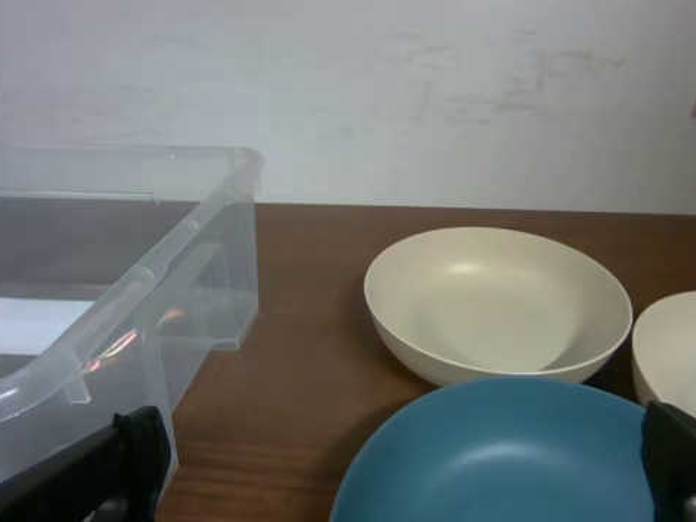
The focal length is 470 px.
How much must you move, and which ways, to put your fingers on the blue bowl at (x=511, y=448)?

Move the gripper 6.9 cm right, 14.5 cm down and 13.4 cm forward.

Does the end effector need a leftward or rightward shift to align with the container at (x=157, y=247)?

Left for the container at (x=157, y=247).

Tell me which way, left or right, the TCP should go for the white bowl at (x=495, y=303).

Right for the white bowl at (x=495, y=303).

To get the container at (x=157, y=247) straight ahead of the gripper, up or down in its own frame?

In the tool frame, the vertical direction toward the container at (x=157, y=247) is down.

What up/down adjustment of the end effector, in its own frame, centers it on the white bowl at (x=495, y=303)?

The TCP, moving up or down in the gripper frame to center on the white bowl at (x=495, y=303), needs to go 14.0 cm down.

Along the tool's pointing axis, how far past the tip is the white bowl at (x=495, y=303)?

Approximately 29.5 cm.

